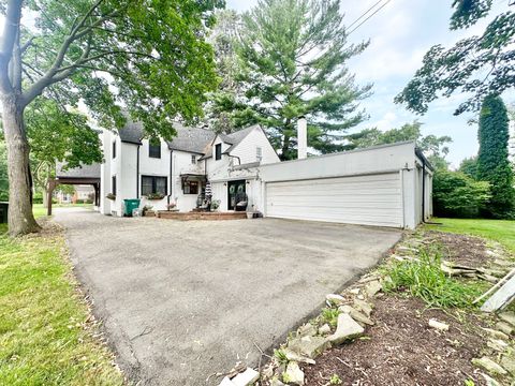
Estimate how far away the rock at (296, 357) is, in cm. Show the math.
Edge pixels: (281, 350), (315, 364)
Actual size ≈ 28.7 cm
Size in pixels = √((315 − 281)² + (364 − 350)²) = 37 px
Focal length ≈ 210 px
Depth = focal length × actual size / size in pixels = 210 × 28.7 / 37 = 162.9 cm
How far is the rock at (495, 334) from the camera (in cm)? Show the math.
Edge pixels: (483, 328), (508, 338)
Actual size ≈ 25.0 cm
Size in pixels = √((508 − 483)² + (338 − 328)²) = 27 px
Depth = focal length × actual size / size in pixels = 210 × 25.0 / 27 = 194.4 cm
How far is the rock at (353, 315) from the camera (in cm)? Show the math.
Edge pixels: (340, 306), (373, 324)
Actual size ≈ 39.3 cm
Size in pixels = √((373 − 340)² + (324 − 306)²) = 38 px
Depth = focal length × actual size / size in pixels = 210 × 39.3 / 38 = 217.2 cm
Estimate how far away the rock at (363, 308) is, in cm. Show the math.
Edge pixels: (353, 300), (371, 312)
Actual size ≈ 23.9 cm
Size in pixels = √((371 − 353)² + (312 − 300)²) = 22 px
Depth = focal length × actual size / size in pixels = 210 × 23.9 / 22 = 228.1 cm
